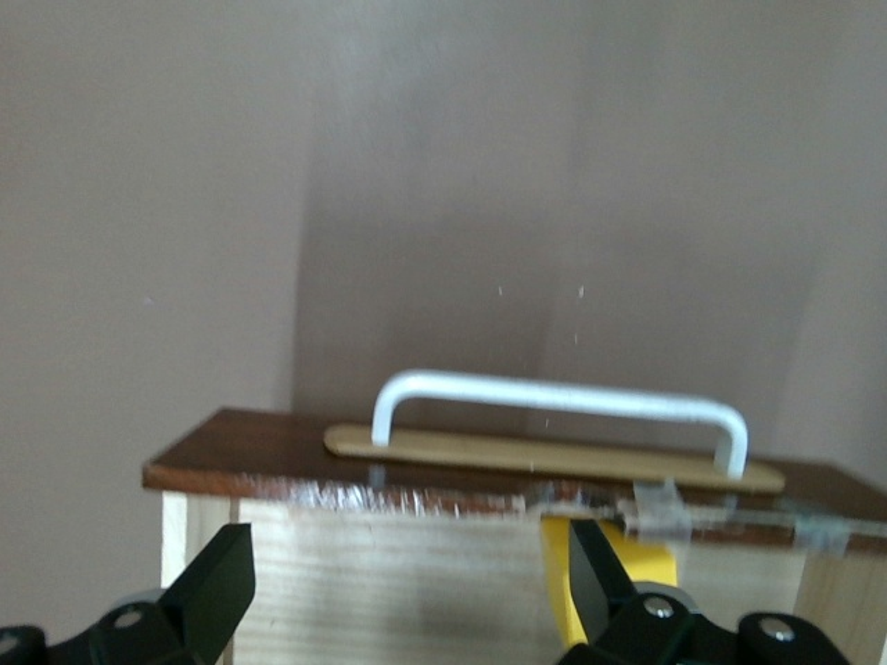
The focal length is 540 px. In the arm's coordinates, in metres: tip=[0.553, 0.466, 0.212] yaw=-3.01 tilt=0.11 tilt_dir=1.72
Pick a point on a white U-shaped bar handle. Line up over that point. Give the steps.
White U-shaped bar handle: pixel (410, 384)
Spot straight below the gripper: (416, 469)
Gap right in the image ~ -0.003 m
Gap up in the image ~ 0.026 m
Image right, in the arm's axes = (cos(yaw), sin(yaw)) = (cos(-3.01), sin(-3.01)) = (-0.991, -0.131)
Image up, in the arm's axes = (-sin(yaw), cos(yaw)) = (0.131, -0.991)
Move = gap right * image right + gap up * image up = -0.003 * (-0.991, -0.131) + 0.026 * (0.131, -0.991) = (0.006, -0.025) m
New position = tip + move = (0.553, 0.466) + (0.006, -0.025) = (0.559, 0.441) m
Length of the move = sqrt(0.006**2 + (-0.025)**2) = 0.026 m
Lined up before moving (within 0.02 m)? 0.026 >= 0.02, so no
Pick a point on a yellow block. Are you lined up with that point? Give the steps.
Yellow block: pixel (645, 561)
Spot straight below the gripper: (416, 469)
Gap right in the image ~ 0.094 m
Gap up in the image ~ -0.050 m
Image right, in the arm's axes = (cos(yaw), sin(yaw)) = (cos(-3.01), sin(-3.01)) = (-0.991, -0.131)
Image up, in the arm's axes = (-sin(yaw), cos(yaw)) = (0.131, -0.991)
Move = gap right * image right + gap up * image up = 0.094 * (-0.991, -0.131) + (-0.050) * (0.131, -0.991) = (-0.100, 0.037) m
New position = tip + move = (0.553, 0.466) + (-0.100, 0.037) = (0.453, 0.503) m
Length of the move = sqrt((-0.100)**2 + 0.037**2) = 0.107 m
Lined up (within 0.02 m)? 0.107 >= 0.02, so no
